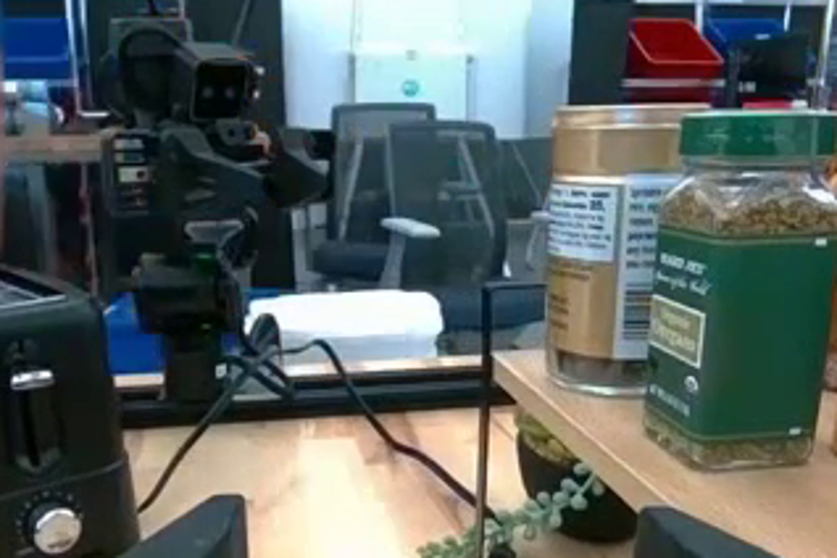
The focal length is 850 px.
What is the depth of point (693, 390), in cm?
26.3
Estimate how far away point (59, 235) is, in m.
2.775
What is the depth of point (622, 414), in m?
0.317
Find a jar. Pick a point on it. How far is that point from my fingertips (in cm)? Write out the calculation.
Where the fingertips would meet: at (450, 537), depth ~ 10.9 cm
Jar: at (751, 211), depth ~ 24.2 cm
Forward = object depth - fingertip depth = 24.2 - 10.9 = 13.3 cm
Right of the fingertips ~ 9.9 cm
Down from the fingertips ~ -7.0 cm
Total distance = sqrt(forward**2 + right**2 + down**2) = sqrt(13.3**2 + 9.9**2 + (-7.0)**2) = 18.0 cm
